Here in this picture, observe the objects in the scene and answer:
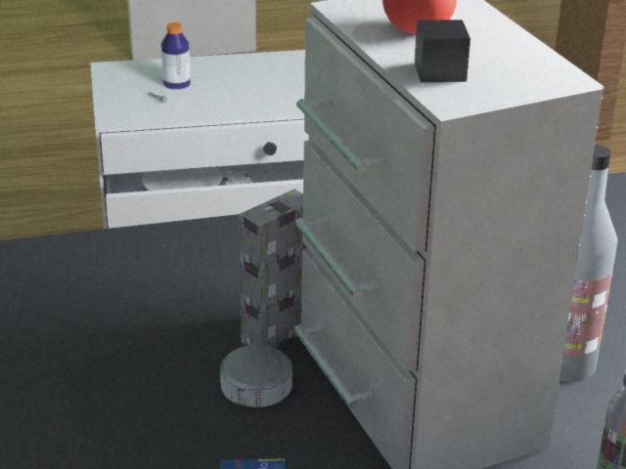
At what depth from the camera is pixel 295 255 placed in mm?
1593

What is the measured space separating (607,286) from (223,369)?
46.3 centimetres

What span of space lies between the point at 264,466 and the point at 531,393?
0.307m

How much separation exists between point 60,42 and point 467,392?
114.64 inches

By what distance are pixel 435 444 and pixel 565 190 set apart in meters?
0.316

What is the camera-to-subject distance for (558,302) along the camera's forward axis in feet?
4.514

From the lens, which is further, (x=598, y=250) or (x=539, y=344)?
(x=598, y=250)

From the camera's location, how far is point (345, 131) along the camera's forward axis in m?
1.368

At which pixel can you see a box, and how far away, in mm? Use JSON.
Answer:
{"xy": [271, 270], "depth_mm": 1572}

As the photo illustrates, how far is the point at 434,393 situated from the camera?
1369mm

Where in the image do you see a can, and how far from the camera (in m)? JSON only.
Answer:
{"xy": [255, 376], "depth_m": 1.539}

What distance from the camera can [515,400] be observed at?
56.23 inches

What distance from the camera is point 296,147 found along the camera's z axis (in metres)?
2.633

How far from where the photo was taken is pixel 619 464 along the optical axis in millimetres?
1388

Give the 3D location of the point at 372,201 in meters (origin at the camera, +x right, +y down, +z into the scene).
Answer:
(0.061, -0.034, 1.342)

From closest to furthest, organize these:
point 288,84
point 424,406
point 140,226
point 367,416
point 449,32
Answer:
point 449,32, point 424,406, point 367,416, point 140,226, point 288,84

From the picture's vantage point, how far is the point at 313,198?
1.496 meters

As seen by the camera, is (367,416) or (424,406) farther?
(367,416)

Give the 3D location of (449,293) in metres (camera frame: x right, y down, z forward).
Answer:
(0.136, 0.059, 1.304)
